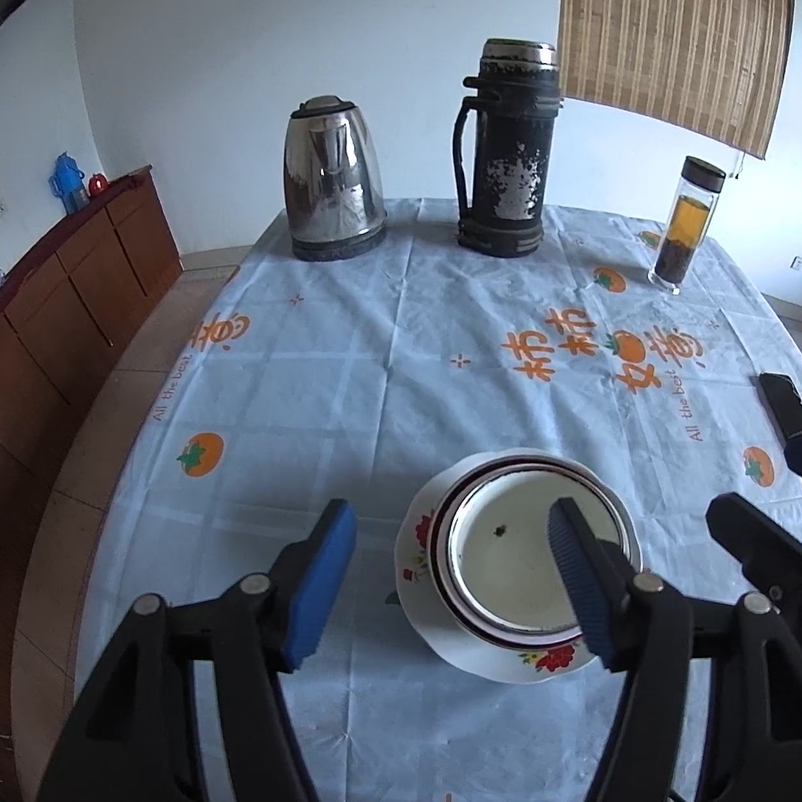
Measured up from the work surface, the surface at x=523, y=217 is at 6.7 cm.
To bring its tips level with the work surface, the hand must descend 18.2 cm.
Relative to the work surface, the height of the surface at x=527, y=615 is 3.0 cm.
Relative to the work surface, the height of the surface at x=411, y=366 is 0.0 cm.
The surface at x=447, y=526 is 8.5 cm above the work surface.
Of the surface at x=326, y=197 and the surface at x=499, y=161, the surface at x=326, y=197 is lower.
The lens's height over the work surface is 30.7 cm.
